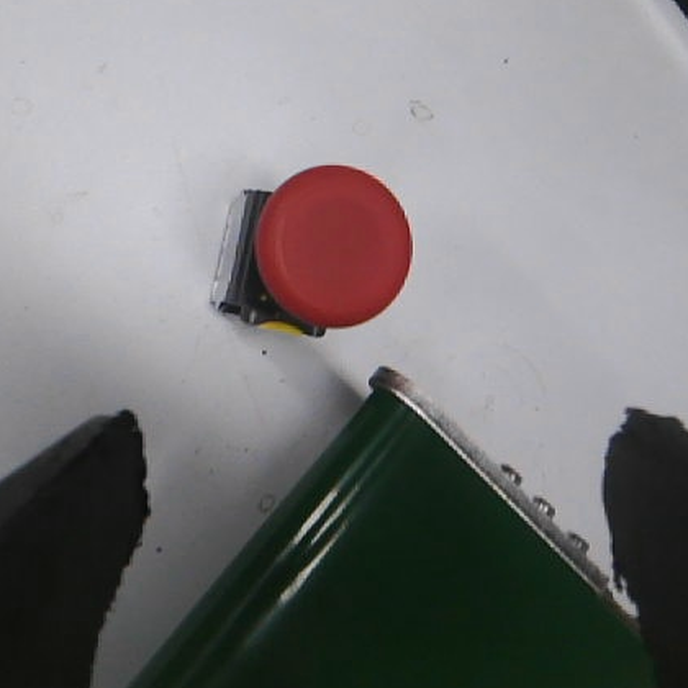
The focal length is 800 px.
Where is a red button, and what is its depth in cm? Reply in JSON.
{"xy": [333, 238], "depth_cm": 18.8}
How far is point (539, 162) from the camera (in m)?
0.296
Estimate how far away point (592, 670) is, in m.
0.214
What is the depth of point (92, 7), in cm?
24.0
